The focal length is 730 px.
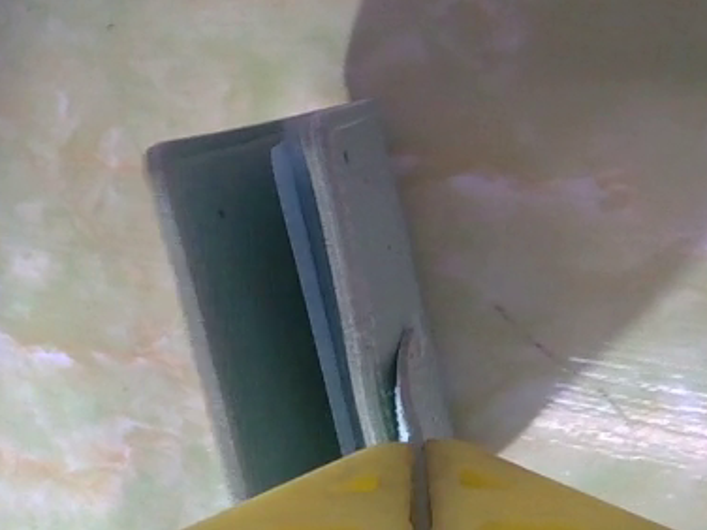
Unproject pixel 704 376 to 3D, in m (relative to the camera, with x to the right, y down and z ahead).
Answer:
(0.079, 0.025, 0.163)

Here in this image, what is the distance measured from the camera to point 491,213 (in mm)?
171

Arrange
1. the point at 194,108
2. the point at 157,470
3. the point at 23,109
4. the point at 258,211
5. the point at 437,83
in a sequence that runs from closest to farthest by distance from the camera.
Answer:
the point at 258,211
the point at 437,83
the point at 194,108
the point at 23,109
the point at 157,470

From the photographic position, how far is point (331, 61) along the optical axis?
6.93 inches

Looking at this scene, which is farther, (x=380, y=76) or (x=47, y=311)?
(x=47, y=311)

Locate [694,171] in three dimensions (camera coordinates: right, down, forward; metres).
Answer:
(0.073, -0.020, 0.150)

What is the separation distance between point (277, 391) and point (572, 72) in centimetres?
9.1

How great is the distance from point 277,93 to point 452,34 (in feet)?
0.158

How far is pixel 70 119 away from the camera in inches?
8.40

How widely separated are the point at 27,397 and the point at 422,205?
157mm

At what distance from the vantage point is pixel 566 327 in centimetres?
17.2

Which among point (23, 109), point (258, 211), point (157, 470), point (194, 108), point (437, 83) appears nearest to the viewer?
point (258, 211)

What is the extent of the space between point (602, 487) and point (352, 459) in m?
0.116

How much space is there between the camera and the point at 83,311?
23.3 centimetres

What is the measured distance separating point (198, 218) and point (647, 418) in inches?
4.60

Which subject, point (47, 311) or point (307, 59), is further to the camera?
point (47, 311)

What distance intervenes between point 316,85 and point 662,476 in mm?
126

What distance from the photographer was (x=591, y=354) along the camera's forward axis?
0.564 feet

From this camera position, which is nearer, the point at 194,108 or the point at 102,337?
the point at 194,108

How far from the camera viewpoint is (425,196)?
0.177 m

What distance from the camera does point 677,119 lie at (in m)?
0.149

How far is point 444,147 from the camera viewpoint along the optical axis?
171mm

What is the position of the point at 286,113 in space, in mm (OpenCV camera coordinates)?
(-17, -39, 185)
